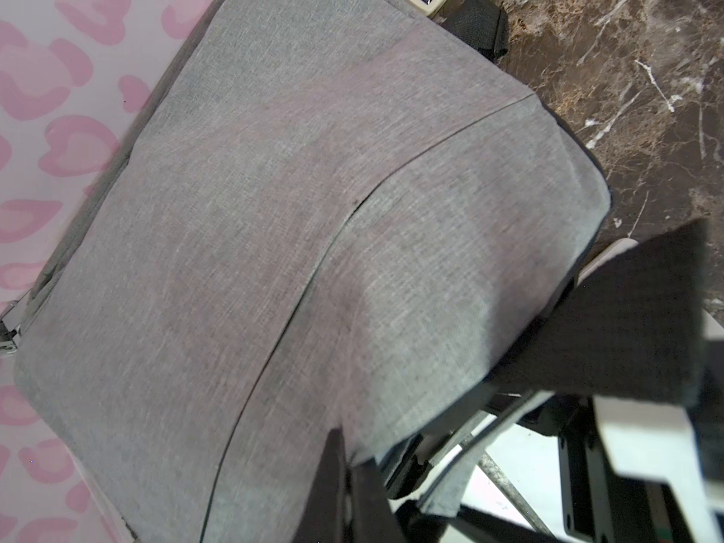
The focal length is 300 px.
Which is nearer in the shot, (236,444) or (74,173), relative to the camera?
(236,444)

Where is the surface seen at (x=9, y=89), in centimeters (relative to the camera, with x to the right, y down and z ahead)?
(-29.3, -14.2, 23.7)

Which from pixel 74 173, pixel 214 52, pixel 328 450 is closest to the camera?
pixel 328 450

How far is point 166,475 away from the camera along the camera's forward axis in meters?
0.14

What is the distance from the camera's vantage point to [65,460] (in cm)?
37.9

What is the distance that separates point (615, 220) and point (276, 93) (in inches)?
12.13

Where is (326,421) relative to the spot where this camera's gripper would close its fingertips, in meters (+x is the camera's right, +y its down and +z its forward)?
(-0.009, 0.003, 0.020)

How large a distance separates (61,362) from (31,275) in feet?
1.13

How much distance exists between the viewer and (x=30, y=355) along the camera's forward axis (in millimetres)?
186

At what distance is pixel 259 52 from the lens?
20.0 centimetres

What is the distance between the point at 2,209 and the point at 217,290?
359 mm

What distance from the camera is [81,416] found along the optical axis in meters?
0.17

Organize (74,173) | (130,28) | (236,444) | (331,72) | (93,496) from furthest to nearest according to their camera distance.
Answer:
1. (93,496)
2. (74,173)
3. (130,28)
4. (331,72)
5. (236,444)

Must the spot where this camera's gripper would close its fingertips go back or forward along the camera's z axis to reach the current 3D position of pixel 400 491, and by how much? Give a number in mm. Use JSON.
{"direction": "forward", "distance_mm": 50}

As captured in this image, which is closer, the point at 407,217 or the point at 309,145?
the point at 407,217

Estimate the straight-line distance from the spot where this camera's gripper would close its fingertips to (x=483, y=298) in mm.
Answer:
65

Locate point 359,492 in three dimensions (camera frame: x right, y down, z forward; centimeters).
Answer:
(-0.1, 4.7, 6.9)

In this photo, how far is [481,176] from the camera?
124 mm

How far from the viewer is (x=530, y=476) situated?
27.7cm

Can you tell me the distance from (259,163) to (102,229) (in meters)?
0.12

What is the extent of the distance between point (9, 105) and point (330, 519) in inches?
15.43

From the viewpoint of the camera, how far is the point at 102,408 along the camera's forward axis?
15.9cm

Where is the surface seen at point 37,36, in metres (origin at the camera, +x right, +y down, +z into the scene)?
(-0.256, -0.173, 0.226)

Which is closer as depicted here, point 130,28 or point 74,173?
point 130,28

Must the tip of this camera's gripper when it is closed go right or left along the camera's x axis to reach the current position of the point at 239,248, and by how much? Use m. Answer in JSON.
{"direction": "left", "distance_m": 0.053}

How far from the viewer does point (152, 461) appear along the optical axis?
0.14 meters

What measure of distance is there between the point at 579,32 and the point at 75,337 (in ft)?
1.52
